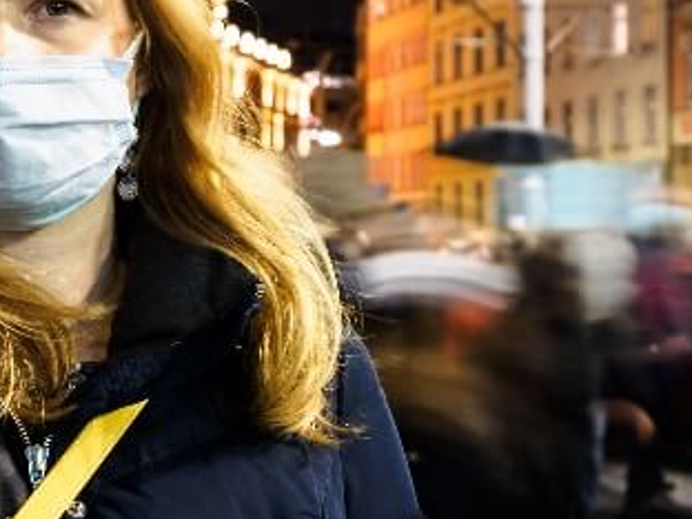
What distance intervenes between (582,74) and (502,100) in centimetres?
892

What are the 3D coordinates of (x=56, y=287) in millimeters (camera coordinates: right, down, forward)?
(-451, 44, 2532)

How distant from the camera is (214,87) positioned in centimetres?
279

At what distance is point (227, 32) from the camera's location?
4381 mm

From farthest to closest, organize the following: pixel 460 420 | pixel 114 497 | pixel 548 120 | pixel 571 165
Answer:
1. pixel 548 120
2. pixel 571 165
3. pixel 460 420
4. pixel 114 497

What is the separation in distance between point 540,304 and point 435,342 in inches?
23.8

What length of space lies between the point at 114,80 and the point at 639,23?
5939cm

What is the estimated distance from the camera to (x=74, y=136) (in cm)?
254

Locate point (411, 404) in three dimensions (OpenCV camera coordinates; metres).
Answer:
(0.26, 0.58, 6.58)

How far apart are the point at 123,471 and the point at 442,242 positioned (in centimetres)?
844

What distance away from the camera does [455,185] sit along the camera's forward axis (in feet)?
256

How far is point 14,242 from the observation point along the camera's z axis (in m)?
2.53

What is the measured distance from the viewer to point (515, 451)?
21.8 ft

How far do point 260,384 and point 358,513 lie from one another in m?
0.28

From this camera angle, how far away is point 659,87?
5905 centimetres

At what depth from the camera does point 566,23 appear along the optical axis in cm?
6522

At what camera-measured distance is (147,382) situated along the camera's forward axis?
228 centimetres

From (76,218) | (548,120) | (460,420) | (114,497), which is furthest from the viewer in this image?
(548,120)

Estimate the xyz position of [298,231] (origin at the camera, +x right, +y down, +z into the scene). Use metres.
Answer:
(-0.08, -0.05, 2.76)

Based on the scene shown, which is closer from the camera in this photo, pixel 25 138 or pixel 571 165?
pixel 25 138

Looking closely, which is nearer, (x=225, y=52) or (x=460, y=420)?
(x=225, y=52)

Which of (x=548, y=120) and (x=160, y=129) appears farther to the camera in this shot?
(x=548, y=120)

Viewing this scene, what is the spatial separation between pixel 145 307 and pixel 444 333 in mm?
4662
